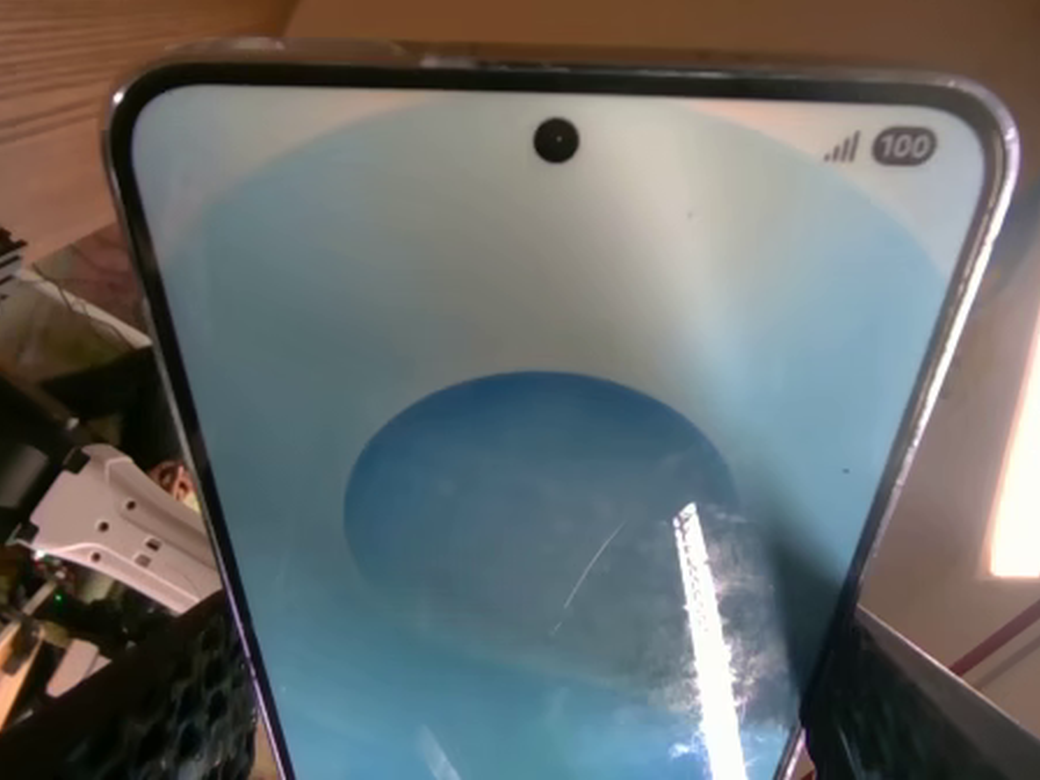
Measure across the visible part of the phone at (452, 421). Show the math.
Actual span ≈ 7.3 cm
Opposite edges: (176, 414), (916, 435)
Span in the image = sqrt((916 - 176)^2 + (435 - 414)^2) = 740 px
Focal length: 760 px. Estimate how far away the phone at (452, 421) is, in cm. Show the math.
Depth = focal length * actual span / span in the image = 760 * 7.3 / 740 = 7.5 cm
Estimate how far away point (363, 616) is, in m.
0.09
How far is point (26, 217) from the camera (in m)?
0.57
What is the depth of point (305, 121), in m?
0.06
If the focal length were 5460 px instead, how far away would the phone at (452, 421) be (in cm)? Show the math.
Depth = focal length * actual span / span in the image = 5460 * 7.3 / 740 = 53.9 cm
